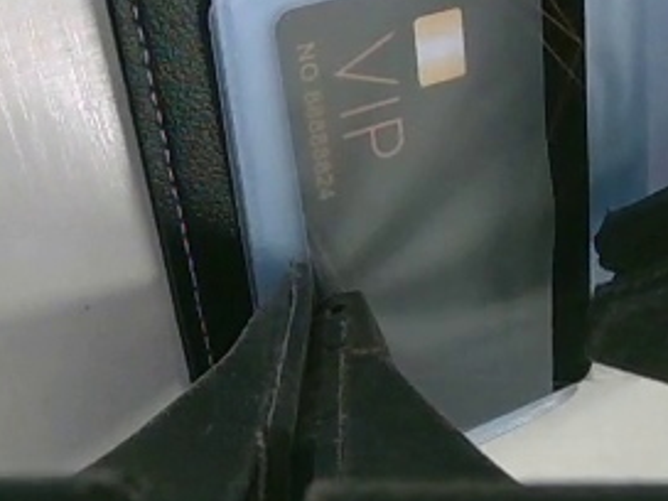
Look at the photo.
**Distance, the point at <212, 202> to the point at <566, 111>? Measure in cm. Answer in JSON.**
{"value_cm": 6.4}

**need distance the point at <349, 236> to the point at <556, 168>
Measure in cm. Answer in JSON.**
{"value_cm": 4.1}

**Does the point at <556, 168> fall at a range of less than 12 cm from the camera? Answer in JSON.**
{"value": false}

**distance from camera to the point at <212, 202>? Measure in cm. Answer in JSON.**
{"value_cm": 14.1}

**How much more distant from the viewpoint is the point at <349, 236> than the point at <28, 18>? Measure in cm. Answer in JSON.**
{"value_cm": 2.7}

